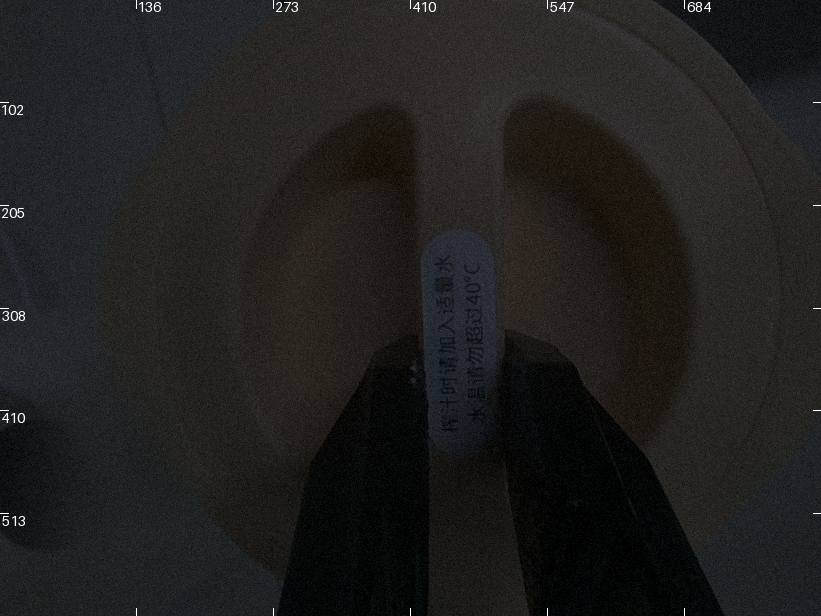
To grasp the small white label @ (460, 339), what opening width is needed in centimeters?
1.3 centimetres
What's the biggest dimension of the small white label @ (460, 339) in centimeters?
4.0 centimetres
